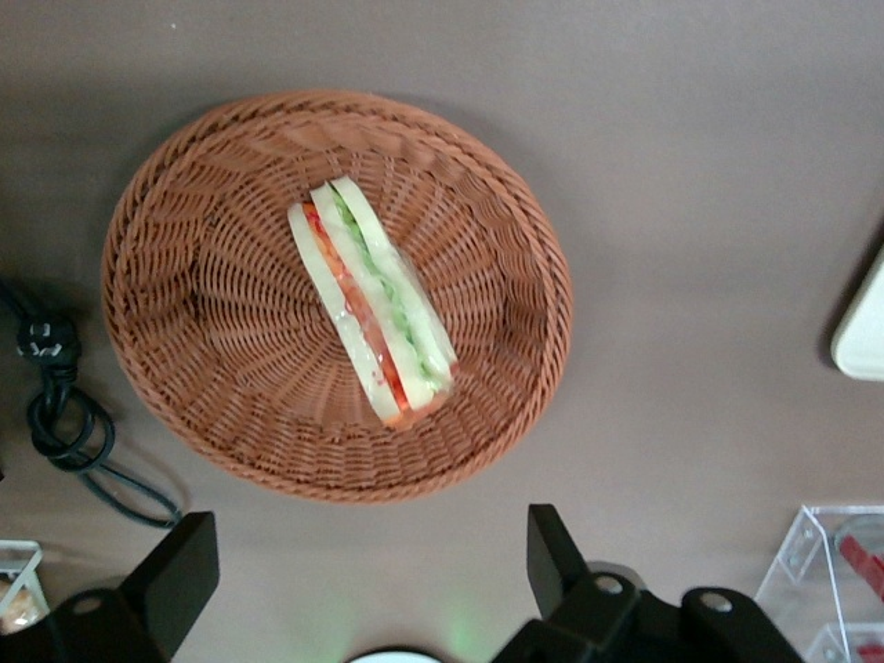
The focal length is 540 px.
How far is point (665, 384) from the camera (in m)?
0.441
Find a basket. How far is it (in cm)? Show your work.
Location: (166, 276)
Edges: (102, 296), (572, 296)
Apparent size = 572 - 102 = 470 px
Physical size ≈ 28.7 cm
Depth = focal length · physical size / apparent size = 540 · 28.7 / 470 = 33.0 cm
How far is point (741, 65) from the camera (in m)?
0.322
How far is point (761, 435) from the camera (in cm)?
47.2
